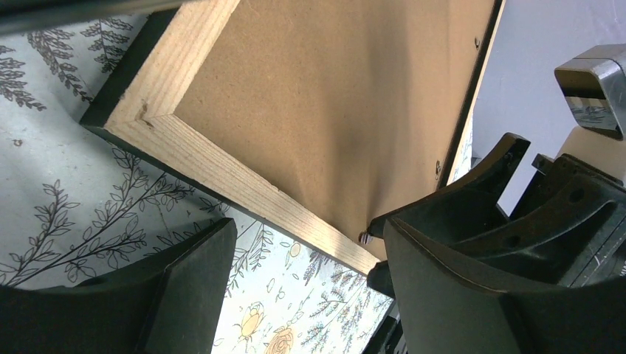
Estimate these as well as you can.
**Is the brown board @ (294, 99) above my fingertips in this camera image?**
yes

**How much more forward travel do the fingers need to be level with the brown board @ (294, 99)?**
approx. 6 cm

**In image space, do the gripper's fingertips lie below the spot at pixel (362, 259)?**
no

